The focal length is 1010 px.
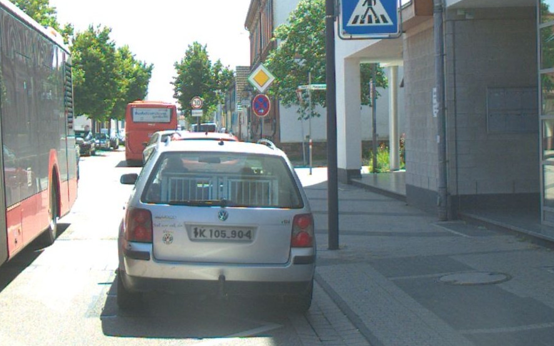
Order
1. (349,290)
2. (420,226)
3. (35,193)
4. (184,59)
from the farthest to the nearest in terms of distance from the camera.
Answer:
1. (184,59)
2. (420,226)
3. (35,193)
4. (349,290)

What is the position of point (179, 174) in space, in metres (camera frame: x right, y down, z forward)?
(-0.81, 0.01, 8.34)

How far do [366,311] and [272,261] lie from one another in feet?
4.24

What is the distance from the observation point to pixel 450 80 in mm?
15968

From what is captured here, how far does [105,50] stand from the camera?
7277 cm

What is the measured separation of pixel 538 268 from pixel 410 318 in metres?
2.51

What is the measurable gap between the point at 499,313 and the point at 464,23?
8.25 meters

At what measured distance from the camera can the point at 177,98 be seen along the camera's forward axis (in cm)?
5096

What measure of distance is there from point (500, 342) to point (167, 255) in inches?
102

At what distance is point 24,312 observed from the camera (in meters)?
8.85

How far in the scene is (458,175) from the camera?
16.0 m

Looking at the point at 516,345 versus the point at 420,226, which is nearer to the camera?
the point at 516,345

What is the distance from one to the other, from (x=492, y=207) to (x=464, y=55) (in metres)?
2.31

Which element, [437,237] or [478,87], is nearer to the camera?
[437,237]

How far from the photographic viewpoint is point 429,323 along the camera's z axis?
825 centimetres

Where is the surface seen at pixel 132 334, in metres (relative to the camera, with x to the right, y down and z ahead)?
(-1.12, 1.19, 7.83)

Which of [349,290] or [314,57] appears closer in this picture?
[349,290]

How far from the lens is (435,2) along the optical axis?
52.6 ft

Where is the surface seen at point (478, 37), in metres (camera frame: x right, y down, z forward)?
(3.15, -2.02, 15.97)

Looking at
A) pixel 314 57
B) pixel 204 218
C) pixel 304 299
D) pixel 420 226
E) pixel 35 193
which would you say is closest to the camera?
pixel 204 218

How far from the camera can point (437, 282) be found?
10206 mm

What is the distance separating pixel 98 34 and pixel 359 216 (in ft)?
192

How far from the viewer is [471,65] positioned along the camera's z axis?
52.4 feet
